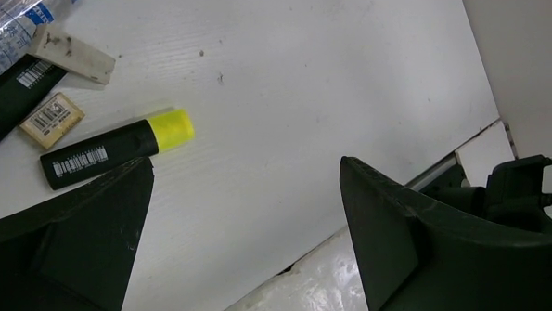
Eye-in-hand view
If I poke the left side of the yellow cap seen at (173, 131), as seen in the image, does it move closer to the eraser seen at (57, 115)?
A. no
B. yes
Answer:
A.
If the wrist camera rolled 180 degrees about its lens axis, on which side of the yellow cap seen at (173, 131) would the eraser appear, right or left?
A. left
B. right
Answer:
B.
